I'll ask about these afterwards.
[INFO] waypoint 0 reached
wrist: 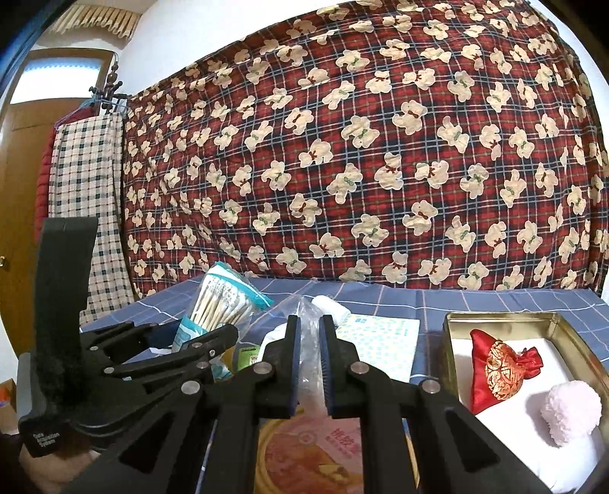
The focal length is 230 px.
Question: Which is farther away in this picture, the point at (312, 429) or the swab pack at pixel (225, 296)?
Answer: The swab pack at pixel (225, 296).

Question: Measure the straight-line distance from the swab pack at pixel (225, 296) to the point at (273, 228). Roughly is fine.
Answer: 39 cm.

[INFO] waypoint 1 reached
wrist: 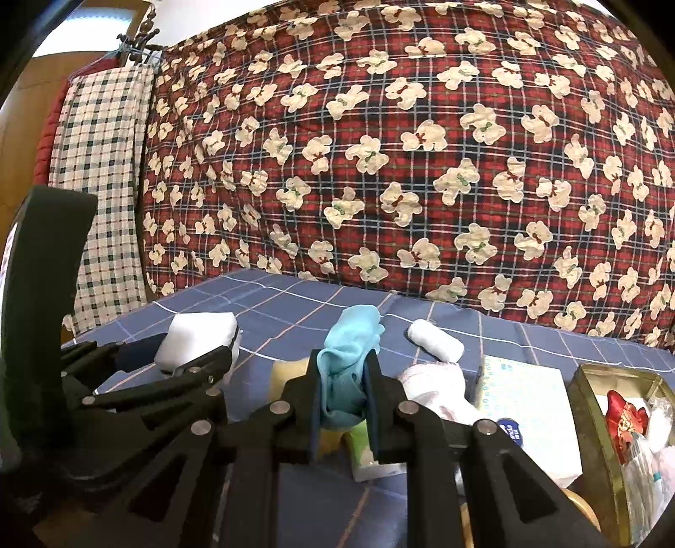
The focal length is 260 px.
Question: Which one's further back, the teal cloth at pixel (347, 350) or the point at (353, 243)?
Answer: The point at (353, 243).

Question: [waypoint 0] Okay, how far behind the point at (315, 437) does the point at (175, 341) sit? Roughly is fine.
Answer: 5 cm.

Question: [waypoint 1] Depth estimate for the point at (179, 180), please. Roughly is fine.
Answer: 63 cm.

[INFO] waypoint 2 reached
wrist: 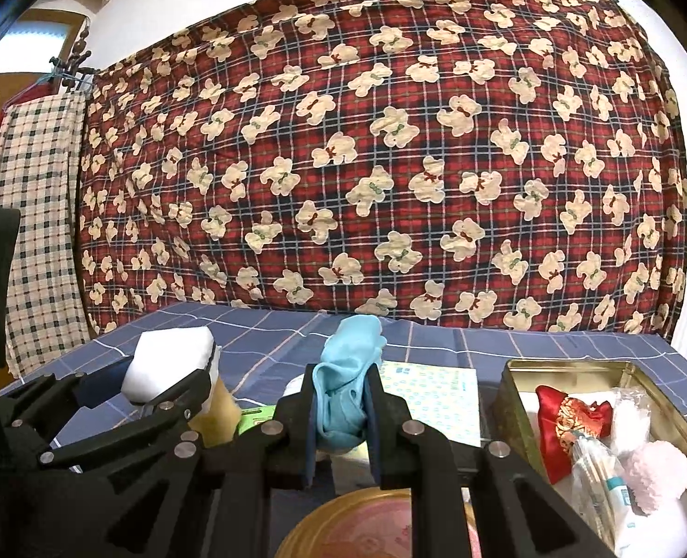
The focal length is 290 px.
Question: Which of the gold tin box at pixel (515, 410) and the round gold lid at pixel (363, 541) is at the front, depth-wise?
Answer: The round gold lid.

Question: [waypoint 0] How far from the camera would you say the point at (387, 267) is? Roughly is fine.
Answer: 49 cm.

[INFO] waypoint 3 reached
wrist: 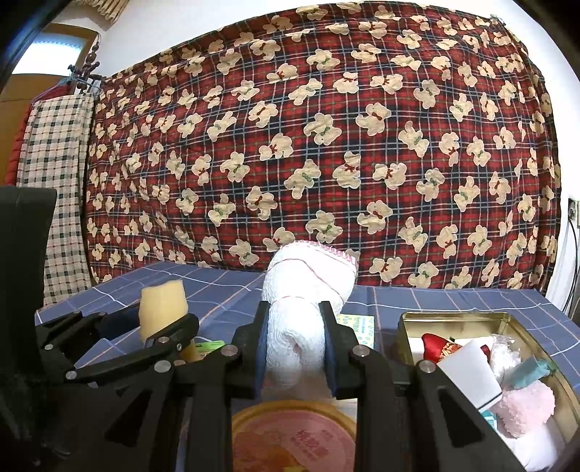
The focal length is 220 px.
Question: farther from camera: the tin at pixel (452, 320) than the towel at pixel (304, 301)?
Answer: Yes.

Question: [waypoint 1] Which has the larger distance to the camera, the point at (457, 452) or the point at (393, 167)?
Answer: The point at (393, 167).

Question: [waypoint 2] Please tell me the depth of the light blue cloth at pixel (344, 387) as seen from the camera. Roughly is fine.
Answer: 10 cm.

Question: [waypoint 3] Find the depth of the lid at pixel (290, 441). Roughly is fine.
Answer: 10 cm.

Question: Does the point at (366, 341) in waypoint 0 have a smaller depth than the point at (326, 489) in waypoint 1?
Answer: No.

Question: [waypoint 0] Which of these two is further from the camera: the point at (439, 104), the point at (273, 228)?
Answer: The point at (273, 228).

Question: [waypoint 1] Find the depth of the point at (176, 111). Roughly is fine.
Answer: 53 cm.

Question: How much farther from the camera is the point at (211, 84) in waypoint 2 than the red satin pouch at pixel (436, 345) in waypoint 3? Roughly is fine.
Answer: 30 cm.

